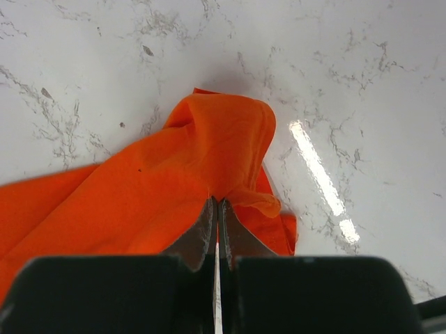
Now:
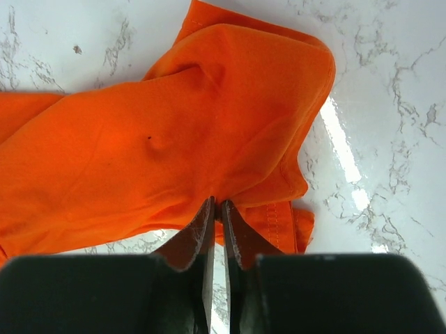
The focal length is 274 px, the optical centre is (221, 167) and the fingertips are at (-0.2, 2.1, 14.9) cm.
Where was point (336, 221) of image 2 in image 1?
[309, 232]
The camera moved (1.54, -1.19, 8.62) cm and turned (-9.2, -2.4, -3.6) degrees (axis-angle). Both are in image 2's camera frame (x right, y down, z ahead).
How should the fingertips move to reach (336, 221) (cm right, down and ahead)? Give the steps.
Same point in image 1: (309, 232)
Lens distortion: small
With the camera's turn undone = (309, 232) rotated by (9.2, 2.4, 3.6) degrees = (316, 193)
Disparity in y = 193 - 221 = -28 px
Pixels from centre = 193 - 167 = 26 px
Depth = (focal length * move down - pixels from centre * move ahead) / disparity = (274 * (-1.19) - 26 * 8.62) / (-28) = (-326.06 - 224.12) / (-28) = -550.18 / (-28) = 19.6 cm
Right of the camera = (x - centre x) * depth / focal length = (336 - 221) * 19.6 / 274 = 8.2 cm
Down from the camera = (y - centre y) * depth / focal length = (221 - 167) * 19.6 / 274 = 3.9 cm
Offset = (right, down, depth) - fingertips = (8.2, 3.9, 19.6) - (-0.2, 2.1, 14.9) = (8.4, 1.8, 4.7) cm
Is that point where the fingertips would close? no
